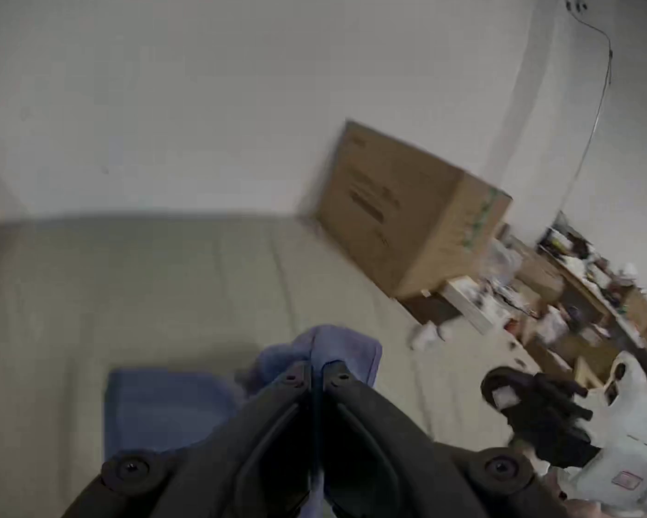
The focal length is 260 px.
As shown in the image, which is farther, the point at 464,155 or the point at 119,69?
the point at 464,155

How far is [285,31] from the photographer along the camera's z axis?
69.3cm

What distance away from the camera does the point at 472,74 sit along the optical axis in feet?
3.81

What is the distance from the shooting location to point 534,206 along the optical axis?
199.1cm

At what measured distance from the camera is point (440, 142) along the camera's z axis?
1.38m

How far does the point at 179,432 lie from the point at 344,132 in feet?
3.85

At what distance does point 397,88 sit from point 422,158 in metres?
0.56

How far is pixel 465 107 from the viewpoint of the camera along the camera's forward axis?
4.248ft

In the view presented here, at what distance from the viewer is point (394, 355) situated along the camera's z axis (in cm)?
66.6

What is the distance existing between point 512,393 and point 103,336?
0.67 m

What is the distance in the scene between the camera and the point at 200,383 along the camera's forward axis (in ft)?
1.41

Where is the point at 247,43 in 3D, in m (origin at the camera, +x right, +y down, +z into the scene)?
(-0.251, -0.728, 0.667)

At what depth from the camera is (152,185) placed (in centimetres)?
80.0

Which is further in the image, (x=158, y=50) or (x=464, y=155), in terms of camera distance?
(x=464, y=155)

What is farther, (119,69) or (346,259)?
(346,259)

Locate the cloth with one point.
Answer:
(325, 343)

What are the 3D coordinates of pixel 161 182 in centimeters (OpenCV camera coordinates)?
(-58.9, -27.7, 81.6)

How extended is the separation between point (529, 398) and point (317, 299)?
0.64m
